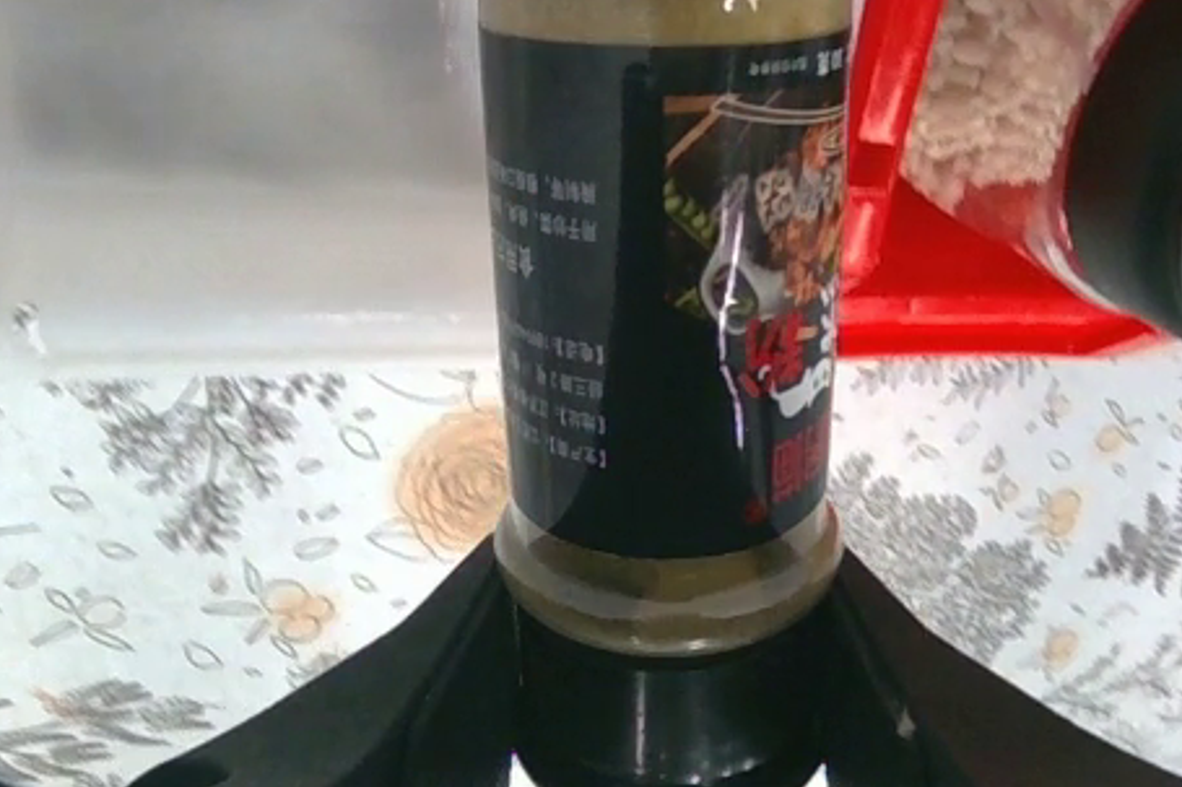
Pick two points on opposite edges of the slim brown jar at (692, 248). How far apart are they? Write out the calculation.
Real size ~ 3.1 cm
Endpoints: (494, 248), (835, 248)
Size in pixels = 835 - 494 = 341 px
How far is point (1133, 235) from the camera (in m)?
0.152
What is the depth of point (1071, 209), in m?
0.160
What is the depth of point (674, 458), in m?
0.104
